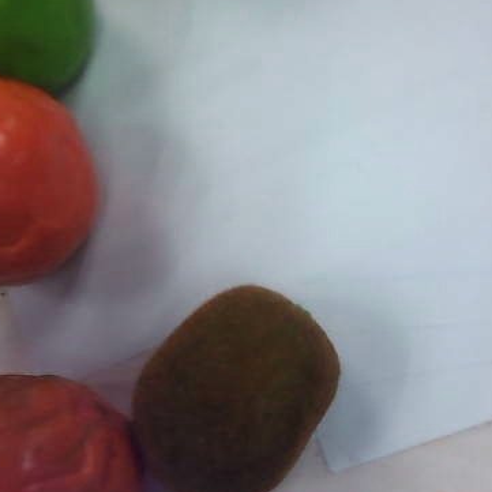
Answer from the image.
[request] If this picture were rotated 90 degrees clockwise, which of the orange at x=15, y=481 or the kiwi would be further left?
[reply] the orange
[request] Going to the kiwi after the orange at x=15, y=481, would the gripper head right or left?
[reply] right
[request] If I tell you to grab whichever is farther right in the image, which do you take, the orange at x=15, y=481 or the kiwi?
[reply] the kiwi
